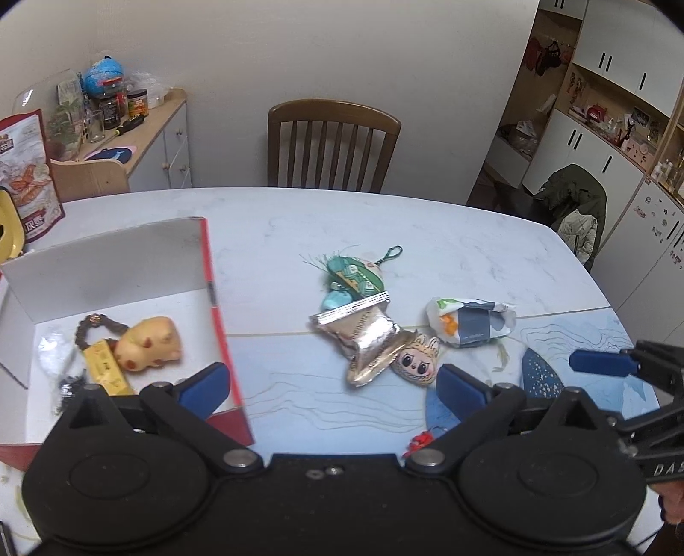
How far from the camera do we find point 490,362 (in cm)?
36.8

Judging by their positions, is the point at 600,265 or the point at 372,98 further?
the point at 600,265

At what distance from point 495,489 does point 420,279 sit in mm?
417

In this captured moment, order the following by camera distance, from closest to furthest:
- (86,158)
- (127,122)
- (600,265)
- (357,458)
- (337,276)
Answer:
(357,458) → (337,276) → (86,158) → (127,122) → (600,265)

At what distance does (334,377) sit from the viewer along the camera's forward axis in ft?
1.07

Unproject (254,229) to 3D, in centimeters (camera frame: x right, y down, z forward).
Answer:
(-12.2, -9.3, 46.1)

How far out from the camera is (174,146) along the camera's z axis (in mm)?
795

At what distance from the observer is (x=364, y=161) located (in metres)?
1.07

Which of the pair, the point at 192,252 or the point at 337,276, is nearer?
the point at 192,252

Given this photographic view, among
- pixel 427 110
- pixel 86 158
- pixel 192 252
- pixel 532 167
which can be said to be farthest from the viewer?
pixel 532 167

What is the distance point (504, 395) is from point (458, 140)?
1358 mm

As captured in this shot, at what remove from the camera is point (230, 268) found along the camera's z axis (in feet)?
1.32

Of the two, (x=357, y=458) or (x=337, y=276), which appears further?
(x=337, y=276)

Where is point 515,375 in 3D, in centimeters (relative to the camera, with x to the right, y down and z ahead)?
(23.6, 11.0, 35.9)

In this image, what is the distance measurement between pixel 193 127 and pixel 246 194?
0.69 meters

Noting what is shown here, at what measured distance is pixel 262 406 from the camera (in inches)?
11.48

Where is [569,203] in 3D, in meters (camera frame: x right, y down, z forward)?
(1.208, -0.457, 1.275)

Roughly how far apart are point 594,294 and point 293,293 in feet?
2.03

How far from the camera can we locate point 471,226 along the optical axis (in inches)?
22.62

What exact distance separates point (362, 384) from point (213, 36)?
42.18 inches

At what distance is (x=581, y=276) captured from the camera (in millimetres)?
550

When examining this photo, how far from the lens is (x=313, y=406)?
0.30 m

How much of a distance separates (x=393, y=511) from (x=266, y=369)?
28.9cm
